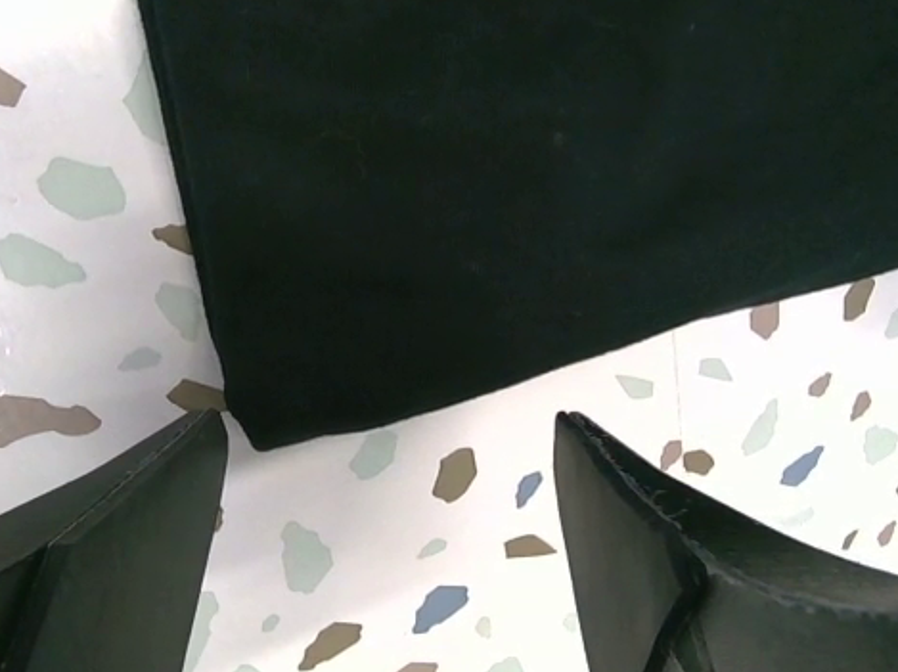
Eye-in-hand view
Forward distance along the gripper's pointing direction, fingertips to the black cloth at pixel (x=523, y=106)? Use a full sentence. In the gripper's forward direction, the gap from the tips to the black cloth at pixel (x=523, y=106) measures 6.8 cm.
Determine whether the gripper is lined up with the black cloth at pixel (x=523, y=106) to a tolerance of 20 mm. nope
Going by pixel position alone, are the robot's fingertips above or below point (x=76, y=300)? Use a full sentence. The robot's fingertips appear below point (x=76, y=300) in the photo.
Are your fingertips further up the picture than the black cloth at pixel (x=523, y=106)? Nope.
